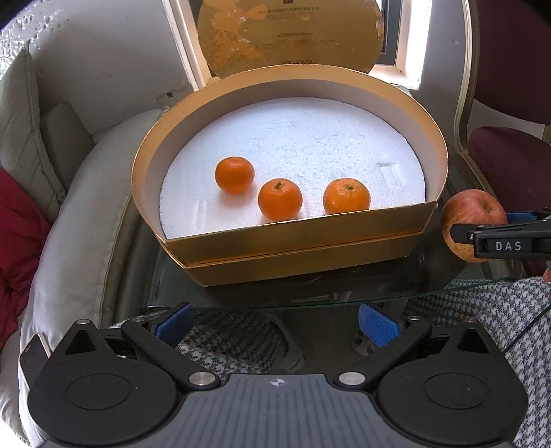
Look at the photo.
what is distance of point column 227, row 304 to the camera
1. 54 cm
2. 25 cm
2
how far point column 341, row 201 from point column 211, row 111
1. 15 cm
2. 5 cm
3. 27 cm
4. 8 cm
3
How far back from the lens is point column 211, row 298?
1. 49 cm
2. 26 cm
2
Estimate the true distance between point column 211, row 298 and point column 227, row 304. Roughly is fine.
2 cm
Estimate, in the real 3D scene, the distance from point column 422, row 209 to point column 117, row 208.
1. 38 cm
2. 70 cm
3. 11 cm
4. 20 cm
1
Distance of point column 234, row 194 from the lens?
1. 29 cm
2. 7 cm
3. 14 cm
1
